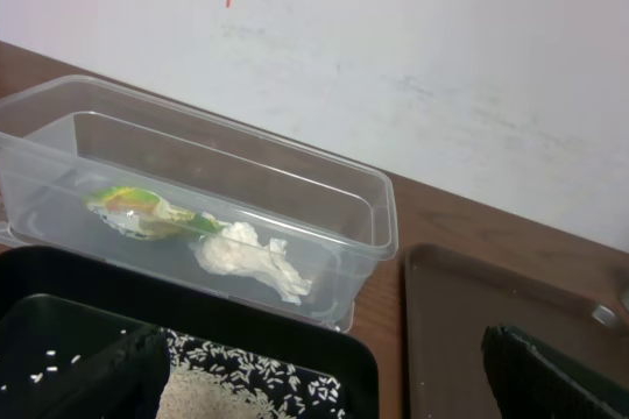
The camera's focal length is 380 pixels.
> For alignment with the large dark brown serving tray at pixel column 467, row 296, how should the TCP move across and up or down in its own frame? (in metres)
Right 0.160 metres and down 0.201 metres.
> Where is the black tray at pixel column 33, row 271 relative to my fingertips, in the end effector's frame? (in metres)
Left 0.203 metres, down 0.082 metres and forward 0.144 metres.
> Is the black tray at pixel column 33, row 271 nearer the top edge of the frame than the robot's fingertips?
Yes.
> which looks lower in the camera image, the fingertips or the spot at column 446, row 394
The spot at column 446, row 394.
